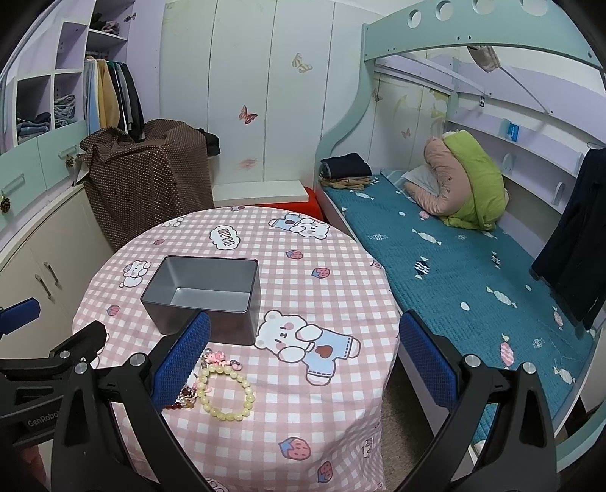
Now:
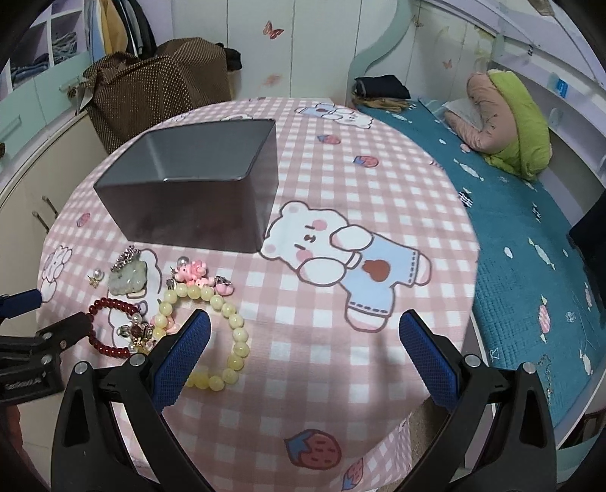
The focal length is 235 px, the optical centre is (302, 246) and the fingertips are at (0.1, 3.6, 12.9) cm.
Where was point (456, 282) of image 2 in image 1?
[379, 352]
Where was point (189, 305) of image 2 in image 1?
[215, 376]
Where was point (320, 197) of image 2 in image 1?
[288, 306]
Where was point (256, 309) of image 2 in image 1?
[256, 377]
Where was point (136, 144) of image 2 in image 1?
[160, 267]
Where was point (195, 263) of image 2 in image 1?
[217, 352]
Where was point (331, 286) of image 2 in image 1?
[297, 362]
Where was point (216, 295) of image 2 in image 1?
[233, 370]
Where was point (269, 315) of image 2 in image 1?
[263, 379]
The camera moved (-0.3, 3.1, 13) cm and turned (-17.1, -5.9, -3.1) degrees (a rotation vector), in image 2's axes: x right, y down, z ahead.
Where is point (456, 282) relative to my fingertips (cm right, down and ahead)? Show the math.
In image 1: (379, 352)
Lens distortion: too large to triangulate
Estimated depth ≈ 15.9 cm
Right of the camera ≈ 12.5 cm
Down from the camera ≈ 2.9 cm
Offset = (right, down, depth) − fingertips = (12.5, 2.9, 15.9) − (0.1, 3.6, 12.9) = (12.4, -0.7, 3.0) cm
Between the fingers? no
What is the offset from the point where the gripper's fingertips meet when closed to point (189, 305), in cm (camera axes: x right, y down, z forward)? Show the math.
In image 1: (215, 376)
Lens distortion: too large to triangulate
Estimated depth ≈ 14.7 cm
Right of the camera ≈ -7.9 cm
Down from the camera ≈ 4.2 cm
Offset = (right, down, depth) − fingertips = (-7.9, 4.2, 14.7) − (0.1, 3.6, 12.9) = (-8.0, 0.6, 1.8) cm
Between the fingers? no
